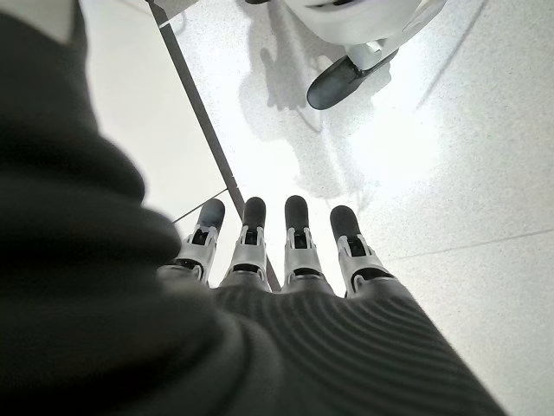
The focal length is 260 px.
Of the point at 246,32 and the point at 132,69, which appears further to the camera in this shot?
the point at 246,32

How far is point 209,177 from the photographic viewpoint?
21.09 inches

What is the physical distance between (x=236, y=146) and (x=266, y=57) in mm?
199

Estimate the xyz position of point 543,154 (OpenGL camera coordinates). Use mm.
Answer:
(499, 93, -433)

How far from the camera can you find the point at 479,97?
1.470ft

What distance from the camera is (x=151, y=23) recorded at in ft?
1.668

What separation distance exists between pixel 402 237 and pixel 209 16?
646 millimetres

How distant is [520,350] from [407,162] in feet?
1.592

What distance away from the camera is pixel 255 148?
2.008ft

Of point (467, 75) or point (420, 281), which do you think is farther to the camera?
point (420, 281)

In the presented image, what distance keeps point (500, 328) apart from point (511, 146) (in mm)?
389

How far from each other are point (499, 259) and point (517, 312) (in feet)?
0.422

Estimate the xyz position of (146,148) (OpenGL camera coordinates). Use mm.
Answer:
(-170, 95, -407)

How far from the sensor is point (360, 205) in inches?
22.69

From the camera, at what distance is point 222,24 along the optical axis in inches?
22.41

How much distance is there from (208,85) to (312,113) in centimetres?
25.4

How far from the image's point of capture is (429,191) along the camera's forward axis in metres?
0.516

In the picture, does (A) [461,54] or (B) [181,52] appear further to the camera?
(B) [181,52]

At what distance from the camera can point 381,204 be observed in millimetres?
558

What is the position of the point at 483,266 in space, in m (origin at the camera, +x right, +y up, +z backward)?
(0.466, -0.118, -0.521)

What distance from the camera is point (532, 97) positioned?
41.9cm
